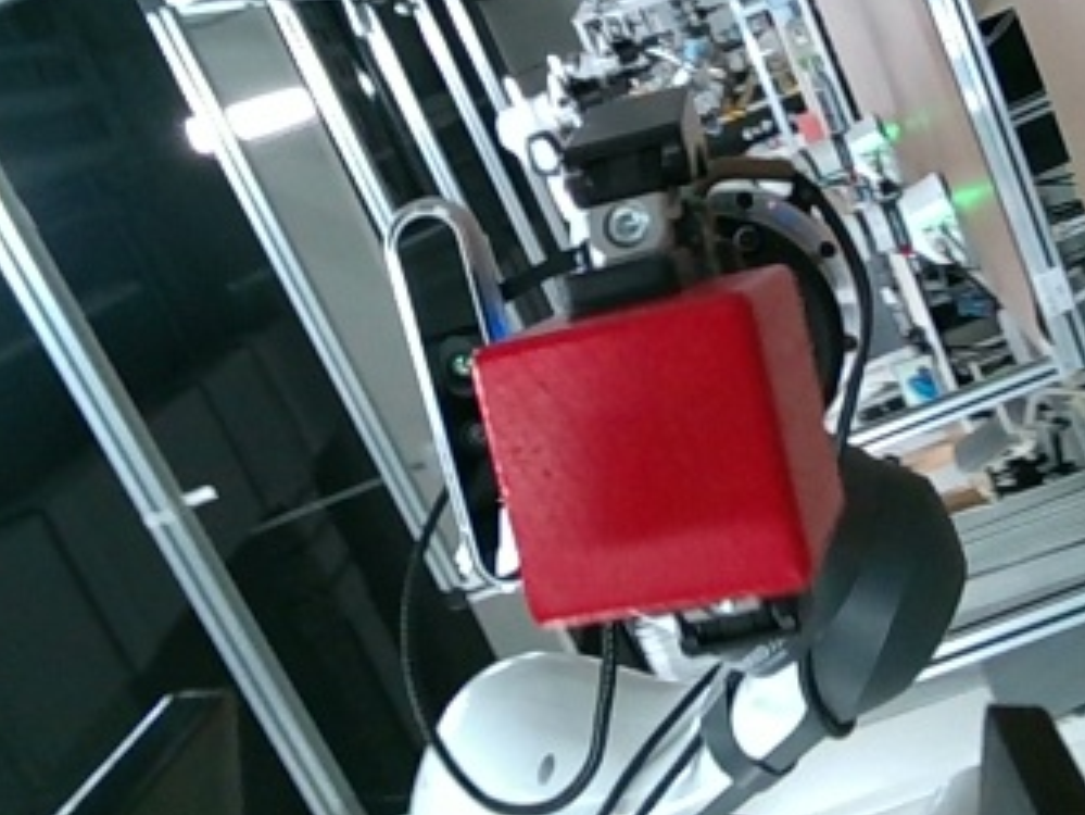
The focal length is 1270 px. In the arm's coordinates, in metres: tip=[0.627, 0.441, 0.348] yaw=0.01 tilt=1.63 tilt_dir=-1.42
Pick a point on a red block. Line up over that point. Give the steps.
Red block: pixel (653, 448)
Where the gripper would land: right of the picture
Offset right in the picture ≈ -0.004 m
Offset up in the picture ≈ -0.079 m
Picture right, in the arm's axes = (cos(yaw), sin(yaw)) = (cos(0.01), sin(0.01)) = (1.000, 0.010)
Picture up, in the arm's axes = (-sin(yaw), cos(yaw)) = (-0.010, 1.000)
Move = offset right × picture right + offset up × picture up = -0.004 × (1.000, 0.010) + (-0.079) × (-0.010, 1.000) = (-0.003, -0.079) m
Goal = tip + move = (0.627, 0.441) + (-0.003, -0.079) = (0.624, 0.362) m
Length of the move = √((-0.003)² + (-0.079)²) = 0.079 m
Lined up before the move (within 0.02 m)? 0.079 ≥ 0.02, so no
